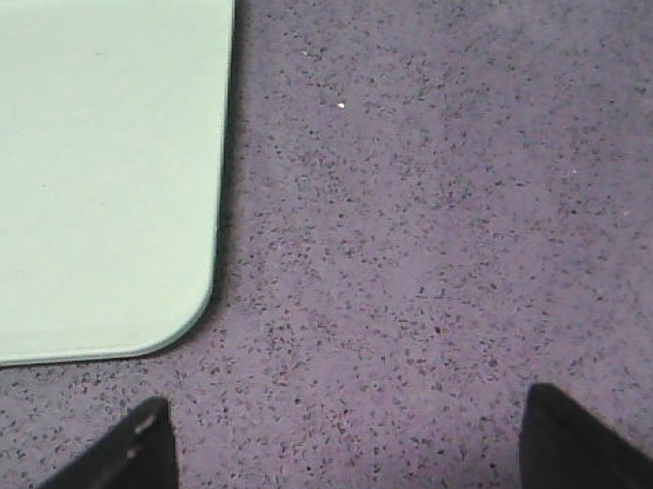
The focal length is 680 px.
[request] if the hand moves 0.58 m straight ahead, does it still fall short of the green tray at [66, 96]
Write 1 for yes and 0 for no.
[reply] 0
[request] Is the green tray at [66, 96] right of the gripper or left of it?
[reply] Left!
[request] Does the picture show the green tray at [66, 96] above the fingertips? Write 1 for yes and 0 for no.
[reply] 1
